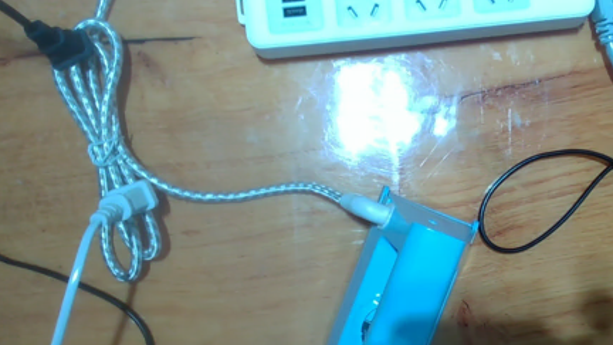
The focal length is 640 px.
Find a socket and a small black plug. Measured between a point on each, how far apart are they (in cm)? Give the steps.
Socket: pixel (426, 4), depth ≈ 39.1 cm
Small black plug: pixel (65, 44), depth ≈ 38.2 cm
Gap across the image ≈ 21.6 cm
Depth gap = 39.1 − 38.2 = 0.9 cm
Straight-line distance = √(gap across the image² + depth gap²) = √(21.6² + 0.9²) = 21.6 cm
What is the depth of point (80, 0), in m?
0.42
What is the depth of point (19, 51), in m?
0.42
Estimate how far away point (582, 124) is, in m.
0.42
